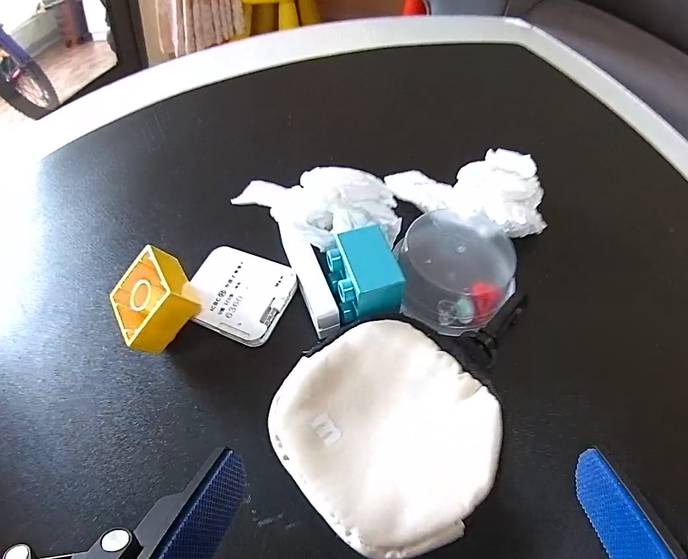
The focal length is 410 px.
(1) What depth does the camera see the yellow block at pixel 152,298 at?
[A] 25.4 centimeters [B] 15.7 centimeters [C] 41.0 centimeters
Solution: B
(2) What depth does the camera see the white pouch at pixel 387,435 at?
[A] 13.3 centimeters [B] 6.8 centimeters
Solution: A
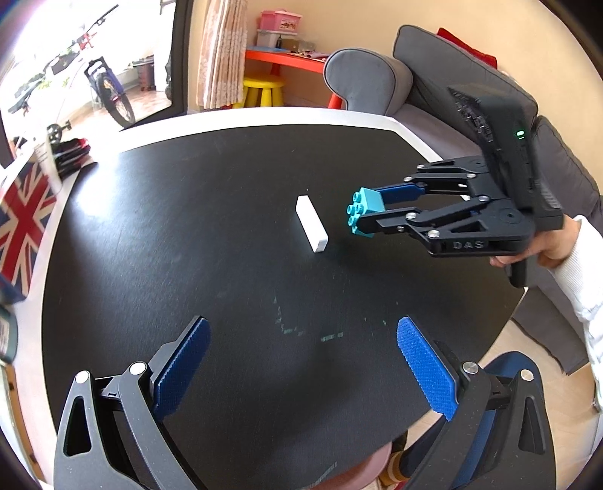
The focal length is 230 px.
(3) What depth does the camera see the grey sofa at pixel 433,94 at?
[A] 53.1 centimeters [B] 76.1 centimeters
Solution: B
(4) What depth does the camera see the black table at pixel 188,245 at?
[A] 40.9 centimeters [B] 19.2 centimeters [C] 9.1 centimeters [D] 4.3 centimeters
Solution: B
